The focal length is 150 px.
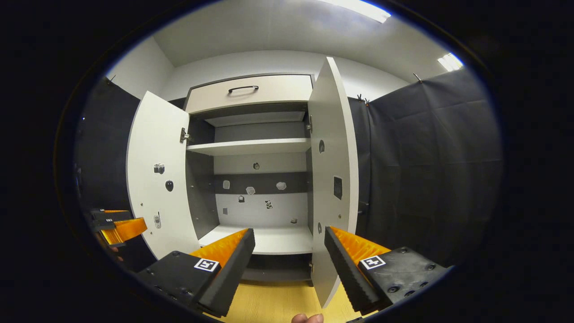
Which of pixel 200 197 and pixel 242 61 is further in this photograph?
pixel 242 61

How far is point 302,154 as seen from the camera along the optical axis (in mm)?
485

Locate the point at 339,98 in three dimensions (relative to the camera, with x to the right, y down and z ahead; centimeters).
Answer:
(5.4, -8.0, 13.0)

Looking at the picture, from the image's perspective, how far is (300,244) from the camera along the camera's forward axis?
333mm

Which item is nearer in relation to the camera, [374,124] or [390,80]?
[374,124]

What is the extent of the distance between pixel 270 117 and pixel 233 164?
0.213 m

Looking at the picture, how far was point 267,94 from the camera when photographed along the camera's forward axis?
0.281 meters

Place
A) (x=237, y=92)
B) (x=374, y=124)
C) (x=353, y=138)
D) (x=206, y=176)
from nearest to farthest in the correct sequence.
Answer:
(x=353, y=138) < (x=237, y=92) < (x=206, y=176) < (x=374, y=124)

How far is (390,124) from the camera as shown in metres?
0.551

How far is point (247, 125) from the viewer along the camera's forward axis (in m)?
0.456

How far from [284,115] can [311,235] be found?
0.407 metres

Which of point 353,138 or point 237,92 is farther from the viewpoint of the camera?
point 237,92

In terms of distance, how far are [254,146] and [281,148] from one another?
0.259ft

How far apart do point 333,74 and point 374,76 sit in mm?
1291

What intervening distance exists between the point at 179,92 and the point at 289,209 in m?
1.188

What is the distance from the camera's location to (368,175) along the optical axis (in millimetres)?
647

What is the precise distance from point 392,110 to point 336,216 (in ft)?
2.307

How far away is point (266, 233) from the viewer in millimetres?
404

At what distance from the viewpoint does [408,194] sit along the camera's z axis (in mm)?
445

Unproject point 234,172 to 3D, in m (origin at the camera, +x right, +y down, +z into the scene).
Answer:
(-0.177, 0.030, 0.454)

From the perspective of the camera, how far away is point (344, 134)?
131 mm

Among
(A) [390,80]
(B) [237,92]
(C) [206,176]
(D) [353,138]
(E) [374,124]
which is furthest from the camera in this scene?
(A) [390,80]

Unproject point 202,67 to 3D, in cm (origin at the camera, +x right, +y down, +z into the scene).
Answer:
(-71.9, -93.0, 78.1)
